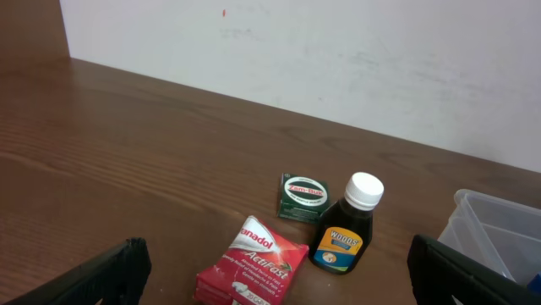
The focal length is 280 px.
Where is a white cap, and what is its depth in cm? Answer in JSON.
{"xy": [363, 193], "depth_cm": 23.0}
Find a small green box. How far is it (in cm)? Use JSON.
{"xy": [305, 200], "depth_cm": 33.5}
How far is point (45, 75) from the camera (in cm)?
53.7
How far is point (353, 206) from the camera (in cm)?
23.9
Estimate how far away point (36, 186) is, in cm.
30.7
